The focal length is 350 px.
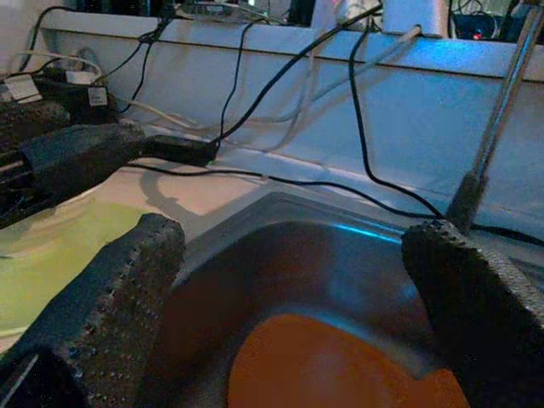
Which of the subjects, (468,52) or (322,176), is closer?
(468,52)

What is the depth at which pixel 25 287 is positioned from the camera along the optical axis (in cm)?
27.9

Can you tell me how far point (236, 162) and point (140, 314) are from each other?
535 millimetres

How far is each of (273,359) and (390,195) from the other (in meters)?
0.274

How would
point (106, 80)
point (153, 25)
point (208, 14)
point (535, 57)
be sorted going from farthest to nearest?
point (106, 80), point (153, 25), point (208, 14), point (535, 57)

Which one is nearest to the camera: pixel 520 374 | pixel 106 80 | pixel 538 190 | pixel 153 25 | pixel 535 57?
pixel 520 374

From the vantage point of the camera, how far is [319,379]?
1.299ft

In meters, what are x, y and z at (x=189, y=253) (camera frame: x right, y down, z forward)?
(-0.085, 0.055, 0.353)

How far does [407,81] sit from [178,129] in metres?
0.409

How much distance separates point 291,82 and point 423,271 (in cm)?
45.8

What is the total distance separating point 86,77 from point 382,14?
547 mm

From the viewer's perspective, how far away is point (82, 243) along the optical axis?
340mm

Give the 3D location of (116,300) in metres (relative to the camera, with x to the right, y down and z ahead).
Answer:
(-0.029, 0.019, 0.064)

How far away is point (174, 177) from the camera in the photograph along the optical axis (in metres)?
0.541

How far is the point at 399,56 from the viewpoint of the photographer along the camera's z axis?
422 mm

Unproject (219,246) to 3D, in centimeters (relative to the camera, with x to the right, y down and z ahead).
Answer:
(-5.7, 5.1, 37.5)

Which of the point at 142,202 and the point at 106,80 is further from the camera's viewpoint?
the point at 106,80

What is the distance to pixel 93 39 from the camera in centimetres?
70.3

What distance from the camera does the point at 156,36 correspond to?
49.3 centimetres

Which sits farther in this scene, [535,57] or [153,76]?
[153,76]

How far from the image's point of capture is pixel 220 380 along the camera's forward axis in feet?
1.284

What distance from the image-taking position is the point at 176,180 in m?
0.528

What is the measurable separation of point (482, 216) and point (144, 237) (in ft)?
1.575
